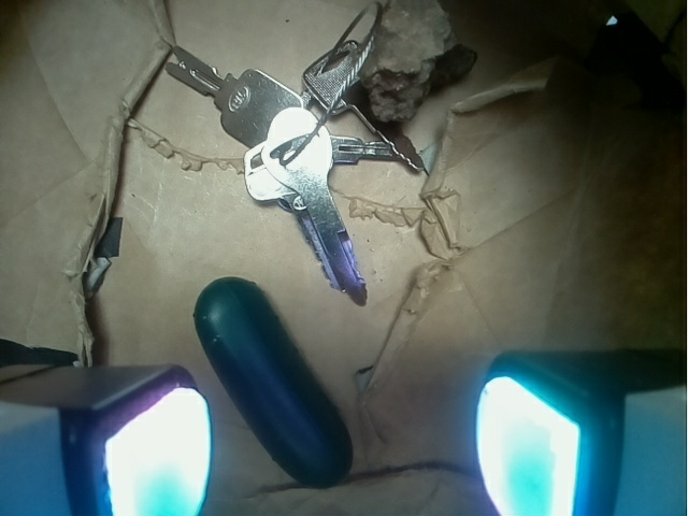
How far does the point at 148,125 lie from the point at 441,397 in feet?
0.463

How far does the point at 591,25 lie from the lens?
0.115 m

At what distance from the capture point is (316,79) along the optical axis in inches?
4.69

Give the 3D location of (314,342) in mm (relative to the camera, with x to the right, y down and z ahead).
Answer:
(-4, 28, 125)

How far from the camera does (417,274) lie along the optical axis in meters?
0.125

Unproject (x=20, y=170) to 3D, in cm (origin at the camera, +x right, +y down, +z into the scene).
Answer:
(-10.9, -3.3, 11.7)

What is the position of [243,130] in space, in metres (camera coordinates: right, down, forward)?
(-0.029, -0.045, 0.121)

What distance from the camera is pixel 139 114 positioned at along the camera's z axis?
0.391ft

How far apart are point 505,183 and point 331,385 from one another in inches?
3.72

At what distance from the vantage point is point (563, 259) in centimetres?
12.4

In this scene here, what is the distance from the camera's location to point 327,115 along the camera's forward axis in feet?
0.389

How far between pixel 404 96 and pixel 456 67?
0.030 metres

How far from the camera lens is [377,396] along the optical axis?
126mm

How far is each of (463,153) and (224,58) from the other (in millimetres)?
89

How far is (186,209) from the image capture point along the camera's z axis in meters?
0.122

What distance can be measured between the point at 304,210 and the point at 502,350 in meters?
0.087

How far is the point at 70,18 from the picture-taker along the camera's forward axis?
0.379ft

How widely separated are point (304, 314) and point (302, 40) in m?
0.096
